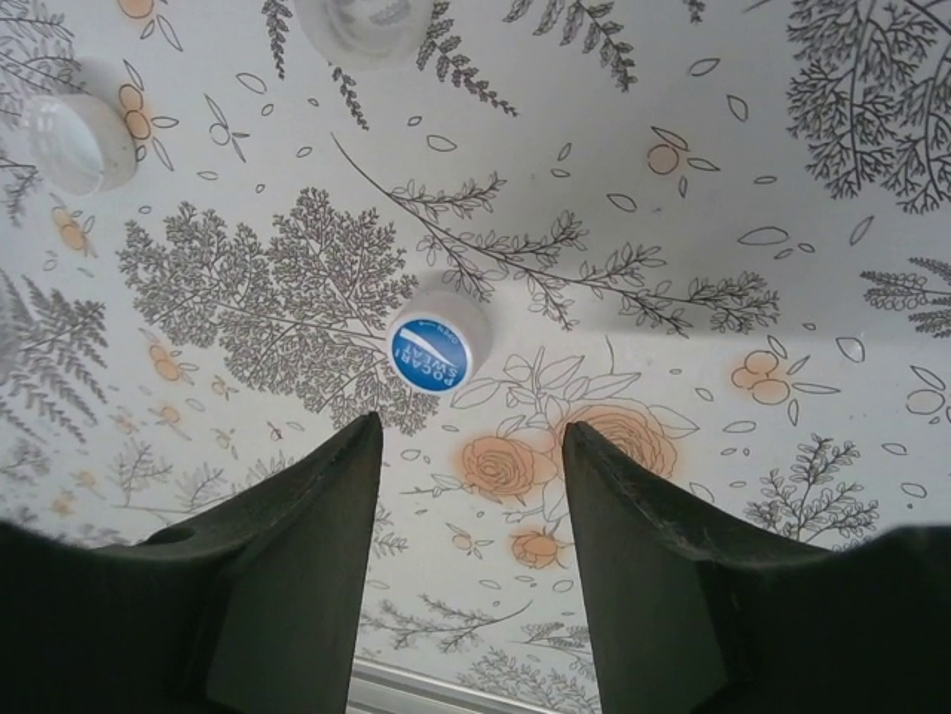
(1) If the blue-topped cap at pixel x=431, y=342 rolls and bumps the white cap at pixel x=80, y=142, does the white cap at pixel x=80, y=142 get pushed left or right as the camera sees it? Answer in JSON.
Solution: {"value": "left"}
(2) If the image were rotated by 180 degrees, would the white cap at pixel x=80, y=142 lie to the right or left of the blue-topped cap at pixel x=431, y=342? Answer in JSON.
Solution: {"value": "right"}
